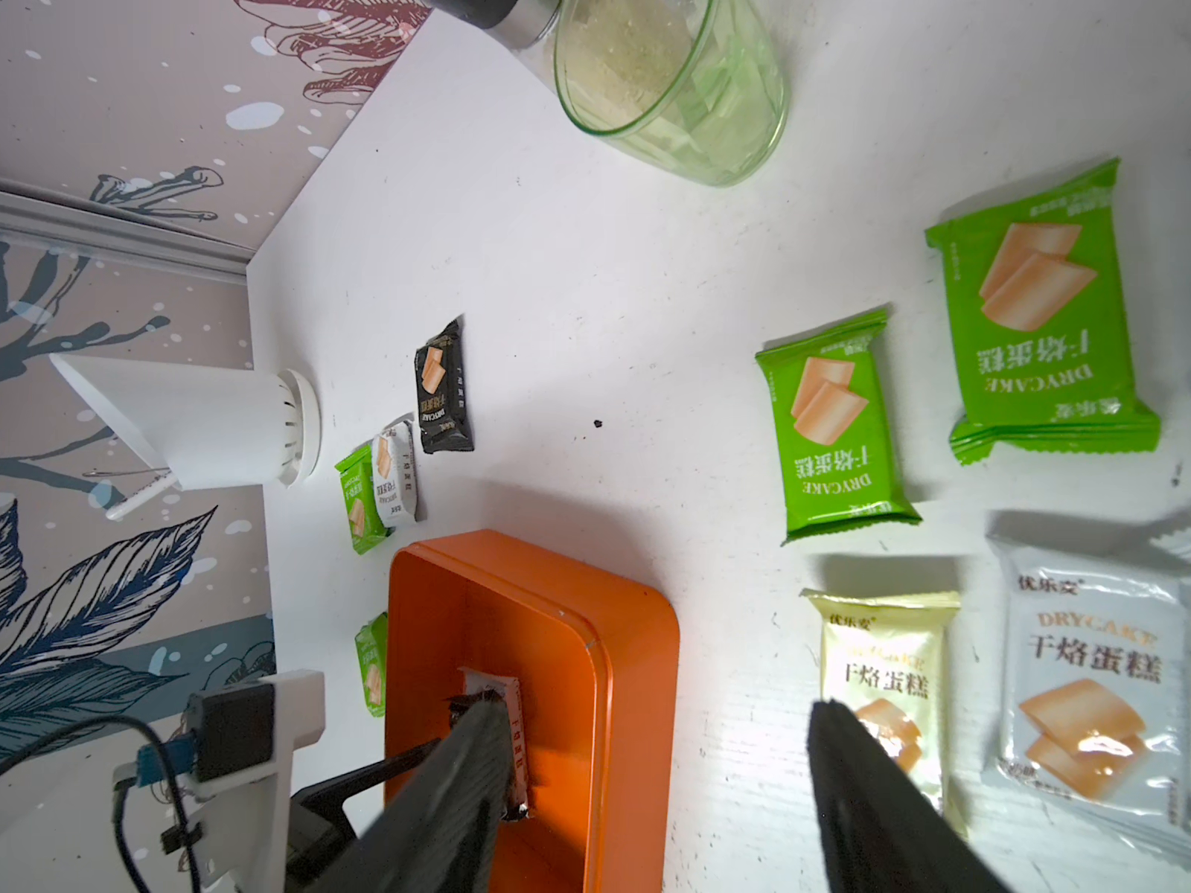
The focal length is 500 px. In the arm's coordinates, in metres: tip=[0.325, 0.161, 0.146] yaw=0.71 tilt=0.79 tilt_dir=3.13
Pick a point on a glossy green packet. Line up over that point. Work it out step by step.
Glossy green packet: at (1031, 255)
Where the gripper would land: (856, 584)
Error right in the picture ≈ 0.057 m
Error up in the picture ≈ 0.109 m
Picture right, in the arm's axes = (cos(yaw), sin(yaw)) = (cos(0.71), sin(0.71)) = (0.758, 0.652)
Picture up, in the arm's axes = (-sin(yaw), cos(yaw)) = (-0.652, 0.758)
Move = error right × picture right + error up × picture up = 0.057 × (0.758, 0.652) + 0.109 × (-0.652, 0.758) = (-0.028, 0.120) m
Target = tip + move = (0.325, 0.161) + (-0.028, 0.120) = (0.297, 0.281) m
Distance to move = √((-0.028)² + 0.120²) = 0.123 m
Lined up to begin with (within 0.02 m)? 0.123 ≥ 0.02, so no
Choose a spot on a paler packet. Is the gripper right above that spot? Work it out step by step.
Paler packet: at (1095, 742)
Where the gripper would land: (856, 584)
Error right in the picture ≈ 0.071 m
Error up in the picture ≈ -0.031 m
Picture right, in the arm's axes = (cos(yaw), sin(yaw)) = (cos(0.71), sin(0.71)) = (0.758, 0.652)
Picture up, in the arm's axes = (-sin(yaw), cos(yaw)) = (-0.652, 0.758)
Move = error right × picture right + error up × picture up = 0.071 × (0.758, 0.652) + (-0.031) × (-0.652, 0.758) = (0.074, 0.023) m
Target = tip + move = (0.325, 0.161) + (0.074, 0.023) = (0.399, 0.184) m
Distance to move = √(0.074² + 0.023²) = 0.077 m
Lined up (within 0.02 m)? 0.077 ≥ 0.02, so no
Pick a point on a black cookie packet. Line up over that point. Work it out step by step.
Black cookie packet: at (445, 429)
Where the gripper would land: (856, 584)
Error right in the picture ≈ -0.283 m
Error up in the picture ≈ 0.064 m
Picture right, in the arm's axes = (cos(yaw), sin(yaw)) = (cos(0.71), sin(0.71)) = (0.758, 0.652)
Picture up, in the arm's axes = (-sin(yaw), cos(yaw)) = (-0.652, 0.758)
Move = error right × picture right + error up × picture up = -0.283 × (0.758, 0.652) + 0.064 × (-0.652, 0.758) = (-0.256, -0.136) m
Target = tip + move = (0.325, 0.161) + (-0.256, -0.136) = (0.069, 0.025) m
Distance to move = √((-0.256)² + (-0.136)²) = 0.290 m
Lined up to begin with (within 0.02 m)? 0.290 ≥ 0.02, so no
